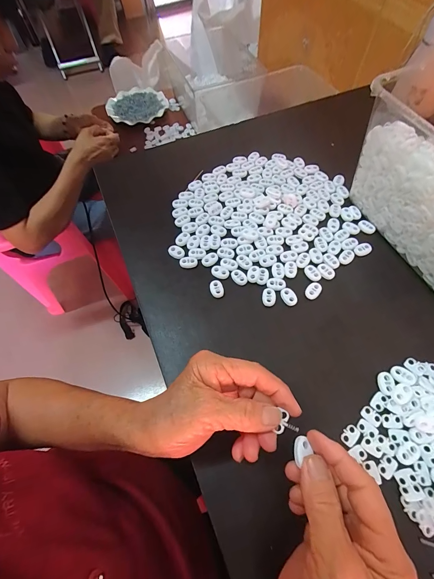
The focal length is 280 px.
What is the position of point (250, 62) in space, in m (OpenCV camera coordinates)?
(0.127, -0.863, 1.073)

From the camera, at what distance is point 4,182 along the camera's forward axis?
0.673 meters

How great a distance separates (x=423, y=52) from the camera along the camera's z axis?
0.414 meters

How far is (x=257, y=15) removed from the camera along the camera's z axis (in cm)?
104.8

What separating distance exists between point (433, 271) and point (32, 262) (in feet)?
3.424

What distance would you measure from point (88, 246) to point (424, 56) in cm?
89.0

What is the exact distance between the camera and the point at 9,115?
778mm

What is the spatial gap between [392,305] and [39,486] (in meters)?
0.390

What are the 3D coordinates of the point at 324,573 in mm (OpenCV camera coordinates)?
(60, 158, 157)

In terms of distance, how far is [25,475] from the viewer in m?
0.230

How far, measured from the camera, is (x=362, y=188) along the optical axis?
37.0 cm

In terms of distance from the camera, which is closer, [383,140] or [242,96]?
[383,140]

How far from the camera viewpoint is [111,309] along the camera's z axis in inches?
45.31

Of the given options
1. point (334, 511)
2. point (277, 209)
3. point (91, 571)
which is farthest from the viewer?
point (277, 209)

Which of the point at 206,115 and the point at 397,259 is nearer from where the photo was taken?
the point at 397,259

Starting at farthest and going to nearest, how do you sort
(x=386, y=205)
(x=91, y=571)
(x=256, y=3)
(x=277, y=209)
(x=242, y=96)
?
(x=256, y=3) → (x=242, y=96) → (x=277, y=209) → (x=386, y=205) → (x=91, y=571)

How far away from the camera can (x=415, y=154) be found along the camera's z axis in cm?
30.7

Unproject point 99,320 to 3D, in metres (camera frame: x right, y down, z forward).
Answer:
(-0.484, 0.126, 1.164)

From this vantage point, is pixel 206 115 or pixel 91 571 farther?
pixel 206 115

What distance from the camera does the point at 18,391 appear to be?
0.986 feet

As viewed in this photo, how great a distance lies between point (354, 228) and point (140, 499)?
40.6 cm

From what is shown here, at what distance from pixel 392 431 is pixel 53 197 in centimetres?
80.0

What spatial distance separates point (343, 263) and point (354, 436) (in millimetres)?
192
